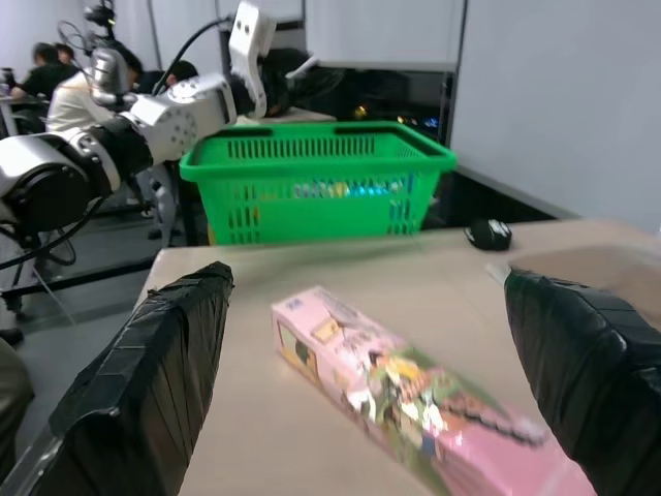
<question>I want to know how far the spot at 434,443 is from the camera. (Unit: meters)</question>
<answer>0.252</answer>
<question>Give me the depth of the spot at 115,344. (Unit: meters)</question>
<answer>0.064</answer>
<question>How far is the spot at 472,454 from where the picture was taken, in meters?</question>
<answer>0.237</answer>
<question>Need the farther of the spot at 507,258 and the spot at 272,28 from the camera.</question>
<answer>spot at 507,258</answer>
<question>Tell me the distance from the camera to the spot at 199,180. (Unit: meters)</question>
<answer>0.538</answer>
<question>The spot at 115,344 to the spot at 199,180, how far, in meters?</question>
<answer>0.504</answer>
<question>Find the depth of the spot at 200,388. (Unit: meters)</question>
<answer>0.077</answer>
